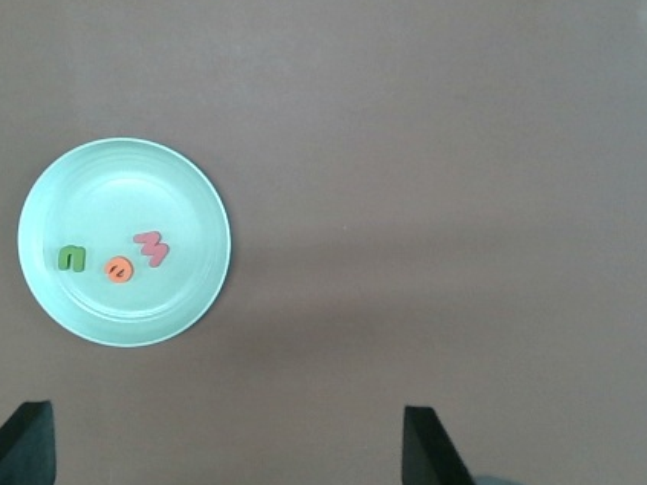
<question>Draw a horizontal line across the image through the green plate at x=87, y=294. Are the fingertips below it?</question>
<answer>Yes.</answer>
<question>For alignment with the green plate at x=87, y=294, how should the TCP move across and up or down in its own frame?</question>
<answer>Left by 16.6 cm; down by 7.7 cm.</answer>
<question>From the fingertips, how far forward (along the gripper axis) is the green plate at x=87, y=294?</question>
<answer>Roughly 40.8 cm.</answer>
